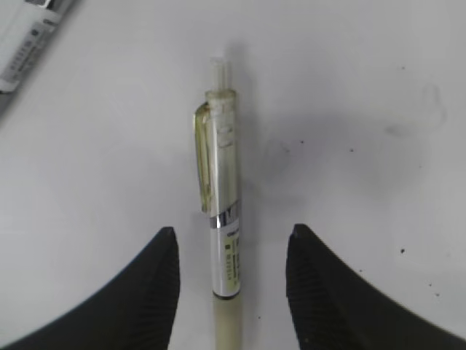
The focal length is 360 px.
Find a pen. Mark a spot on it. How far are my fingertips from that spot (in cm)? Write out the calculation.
Where the fingertips would meet: at (231, 236), depth ≈ 12.1 cm
Pen: at (215, 117), depth ≈ 12.5 cm
Forward = object depth - fingertip depth = 12.5 - 12.1 = 0.4 cm
Right of the fingertips ≈ -0.5 cm
Down from the fingertips ≈ -4.1 cm
Distance = sqrt(forward^2 + right^2 + down^2) = sqrt(0.4^2 + (-0.5)^2 + (-4.1)^2) = 4.1 cm
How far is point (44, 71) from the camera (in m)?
0.129
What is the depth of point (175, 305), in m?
0.110
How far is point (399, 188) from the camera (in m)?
0.140
